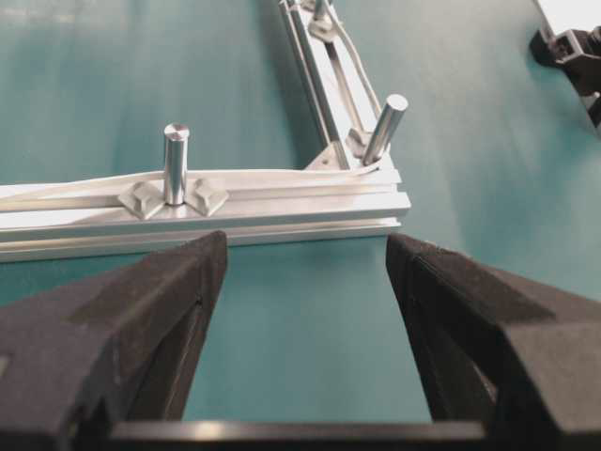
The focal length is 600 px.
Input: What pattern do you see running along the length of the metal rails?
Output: Long, straight grooves.
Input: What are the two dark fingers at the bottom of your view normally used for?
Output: Gripping and holding objects.
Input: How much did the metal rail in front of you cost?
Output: Can't tell from the photo.
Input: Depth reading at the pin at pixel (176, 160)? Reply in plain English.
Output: The pin at pixel (176, 160) sits about 30.6 cm away.
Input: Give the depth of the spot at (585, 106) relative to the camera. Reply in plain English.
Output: Approximately 52.5 cm.
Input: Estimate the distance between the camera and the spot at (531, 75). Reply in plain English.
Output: Looks like 53.3 cm.
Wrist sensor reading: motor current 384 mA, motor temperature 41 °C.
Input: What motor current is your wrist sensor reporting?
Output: My wrist sensor reports a motor current of 384 mA.
